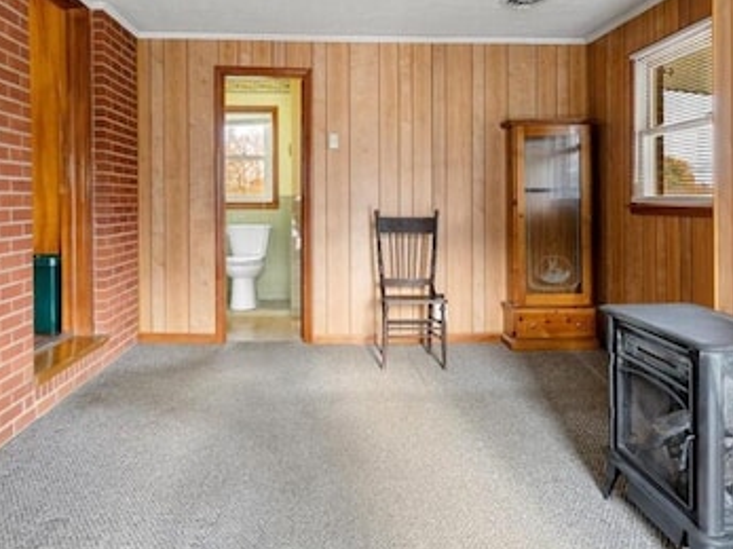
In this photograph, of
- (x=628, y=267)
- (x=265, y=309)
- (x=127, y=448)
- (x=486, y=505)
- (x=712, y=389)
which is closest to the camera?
(x=712, y=389)

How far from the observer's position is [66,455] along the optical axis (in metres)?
2.38

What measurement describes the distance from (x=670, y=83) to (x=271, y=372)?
9.49ft

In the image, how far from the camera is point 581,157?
388cm

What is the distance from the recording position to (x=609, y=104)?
3.86 m

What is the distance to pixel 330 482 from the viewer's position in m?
2.20

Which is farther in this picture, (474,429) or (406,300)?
(406,300)

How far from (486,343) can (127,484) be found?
2724mm

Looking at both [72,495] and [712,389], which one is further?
[72,495]

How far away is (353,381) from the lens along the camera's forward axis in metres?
3.38

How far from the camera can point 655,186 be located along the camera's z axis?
3509mm

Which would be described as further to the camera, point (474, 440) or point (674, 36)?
point (674, 36)

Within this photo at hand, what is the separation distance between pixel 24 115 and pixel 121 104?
1254 mm

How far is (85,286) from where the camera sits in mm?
3421

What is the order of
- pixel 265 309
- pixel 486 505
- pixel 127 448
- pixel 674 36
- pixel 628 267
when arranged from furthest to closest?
pixel 265 309 → pixel 628 267 → pixel 674 36 → pixel 127 448 → pixel 486 505

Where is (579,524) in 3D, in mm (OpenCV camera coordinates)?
(668, 773, 1945)

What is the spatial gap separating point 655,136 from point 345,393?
2.38 meters

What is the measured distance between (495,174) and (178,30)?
245cm

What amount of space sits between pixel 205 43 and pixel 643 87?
9.60 feet

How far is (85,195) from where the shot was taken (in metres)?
3.33

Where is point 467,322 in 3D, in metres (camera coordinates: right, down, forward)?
(0.73, 0.32, 4.32)

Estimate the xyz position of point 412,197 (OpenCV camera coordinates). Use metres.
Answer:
(0.33, -0.57, 4.18)

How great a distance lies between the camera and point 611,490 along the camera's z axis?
2.12m
